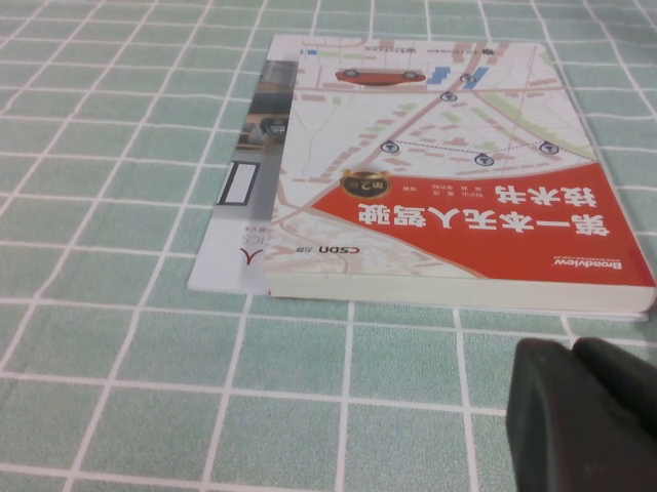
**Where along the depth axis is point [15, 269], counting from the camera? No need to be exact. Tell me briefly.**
The distance from the camera to point [15, 269] is 34 cm.

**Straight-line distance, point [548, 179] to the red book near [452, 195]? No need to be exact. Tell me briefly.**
The straight-line distance between point [548, 179] and the red book near [452, 195] is 6 cm.

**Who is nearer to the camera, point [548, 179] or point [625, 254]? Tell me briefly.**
Between point [548, 179] and point [625, 254], the one closer to the camera is point [625, 254].

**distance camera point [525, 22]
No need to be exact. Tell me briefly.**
The depth of point [525, 22] is 54 cm.

